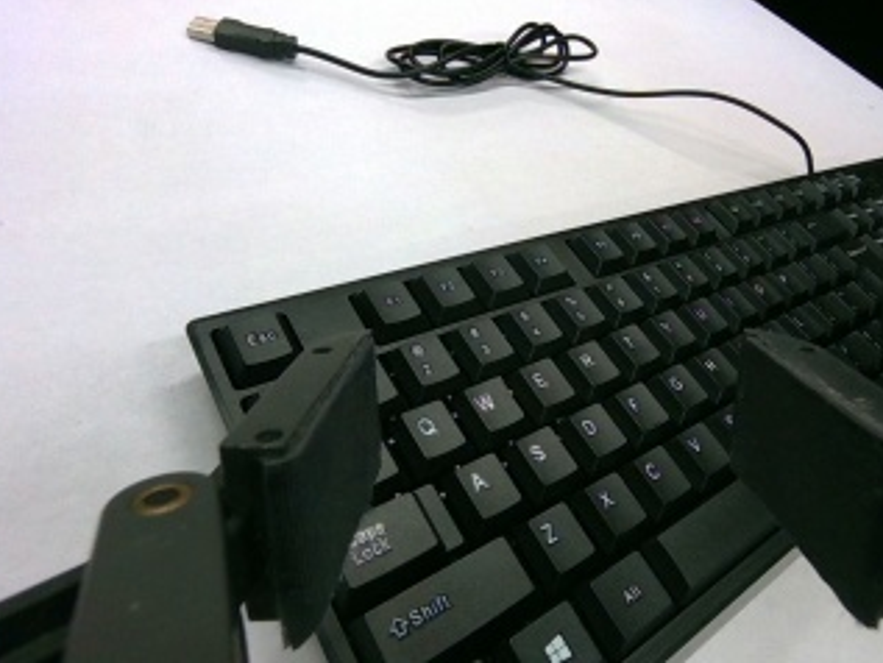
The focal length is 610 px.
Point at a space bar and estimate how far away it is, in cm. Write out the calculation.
Location: (700, 547)
Opposite edges: (689, 513), (729, 566)
Span in pixels = √((729 − 689)² + (566 − 513)²) = 66 px
Actual span ≈ 1.6 cm
Distance = focal length × actual span / span in pixels = 610 × 1.6 / 66 = 14.8 cm
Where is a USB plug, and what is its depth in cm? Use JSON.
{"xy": [238, 37], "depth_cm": 26.9}
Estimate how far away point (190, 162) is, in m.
0.22
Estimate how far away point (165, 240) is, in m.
0.19
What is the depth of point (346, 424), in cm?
8.7
